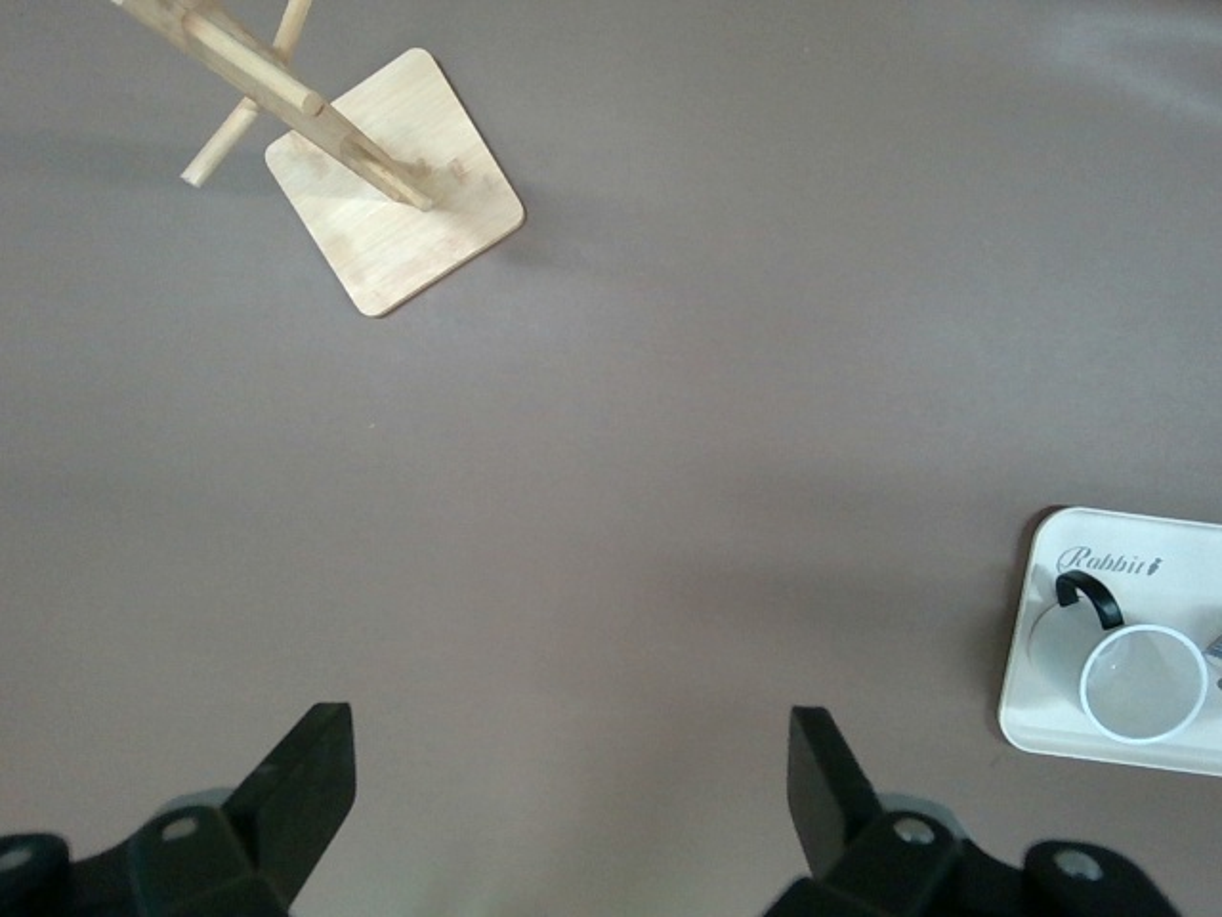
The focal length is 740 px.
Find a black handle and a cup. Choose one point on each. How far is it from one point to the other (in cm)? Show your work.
Black handle: pixel (1075, 581), depth ≈ 58.8 cm
Cup: pixel (1135, 677), depth ≈ 60.4 cm
Offset across the image ≈ 10.0 cm
Depth offset = 60.4 - 58.8 = 1.6 cm
Straight-line distance = √(offset across the image² + depth offset²) = √(10.0² + 1.6²) = 10.1 cm
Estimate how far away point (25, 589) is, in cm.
65.6
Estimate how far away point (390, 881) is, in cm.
68.3
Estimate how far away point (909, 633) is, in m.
0.643
